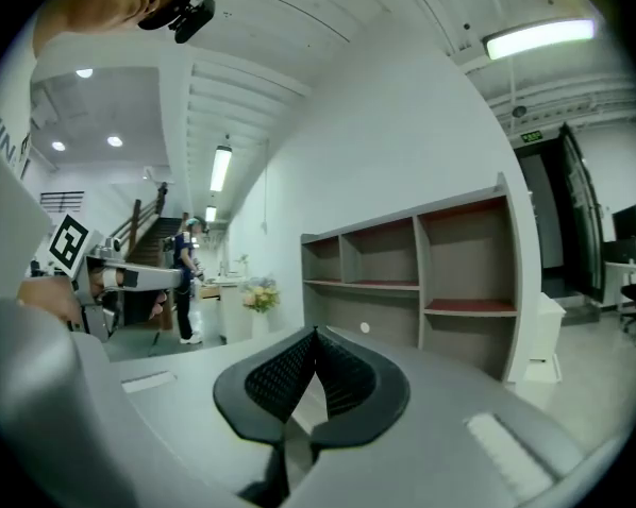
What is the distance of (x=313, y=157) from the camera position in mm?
1007

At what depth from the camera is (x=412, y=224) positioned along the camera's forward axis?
502mm

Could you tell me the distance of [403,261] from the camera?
1.800 ft

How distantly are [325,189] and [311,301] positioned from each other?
65.8 centimetres

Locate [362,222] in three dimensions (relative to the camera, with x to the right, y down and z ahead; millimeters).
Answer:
(200, -141, 696)

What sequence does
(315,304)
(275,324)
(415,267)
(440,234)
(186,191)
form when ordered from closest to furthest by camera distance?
(440,234), (415,267), (315,304), (275,324), (186,191)

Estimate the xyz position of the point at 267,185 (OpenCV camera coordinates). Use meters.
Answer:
(-0.581, -0.791, 1.687)

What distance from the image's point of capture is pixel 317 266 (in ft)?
2.985

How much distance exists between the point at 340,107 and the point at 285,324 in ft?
5.573

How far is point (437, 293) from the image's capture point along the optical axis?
1.458 feet

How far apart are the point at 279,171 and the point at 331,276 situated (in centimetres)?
121.6

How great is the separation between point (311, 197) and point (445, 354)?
1066 millimetres

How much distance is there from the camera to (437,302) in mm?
414

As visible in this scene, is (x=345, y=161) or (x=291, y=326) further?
(x=291, y=326)

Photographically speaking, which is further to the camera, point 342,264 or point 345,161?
point 345,161

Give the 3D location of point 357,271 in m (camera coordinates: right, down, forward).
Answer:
(0.172, 0.076, 0.674)

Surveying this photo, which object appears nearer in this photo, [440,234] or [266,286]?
[440,234]

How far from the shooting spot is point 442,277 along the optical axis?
434 millimetres

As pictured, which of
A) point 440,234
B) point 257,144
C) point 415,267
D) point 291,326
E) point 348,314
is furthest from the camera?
point 257,144

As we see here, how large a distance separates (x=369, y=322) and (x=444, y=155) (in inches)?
28.21

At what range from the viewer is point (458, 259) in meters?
0.395

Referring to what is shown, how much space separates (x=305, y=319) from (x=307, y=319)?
0.041ft

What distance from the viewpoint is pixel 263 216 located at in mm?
1751
